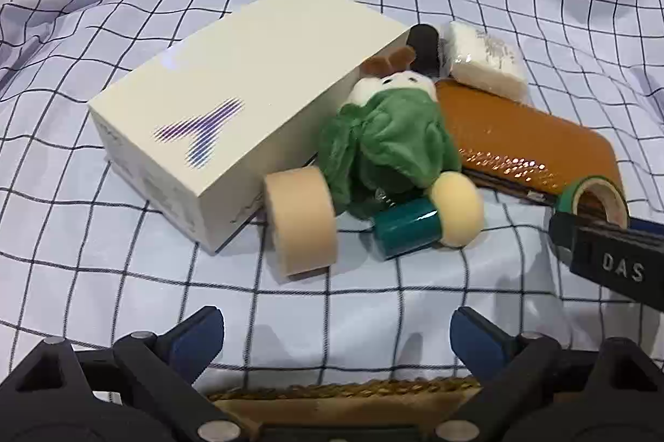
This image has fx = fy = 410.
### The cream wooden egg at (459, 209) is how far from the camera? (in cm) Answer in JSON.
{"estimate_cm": 19.0}

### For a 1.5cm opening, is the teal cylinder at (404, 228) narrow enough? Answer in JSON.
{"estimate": false}

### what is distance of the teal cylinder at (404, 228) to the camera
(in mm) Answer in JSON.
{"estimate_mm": 190}

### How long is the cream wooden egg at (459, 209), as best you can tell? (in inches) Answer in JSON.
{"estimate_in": 1.5}

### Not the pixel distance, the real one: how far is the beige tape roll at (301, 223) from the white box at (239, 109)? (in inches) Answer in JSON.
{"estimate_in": 2.4}

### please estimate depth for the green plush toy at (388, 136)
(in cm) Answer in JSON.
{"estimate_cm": 17.8}

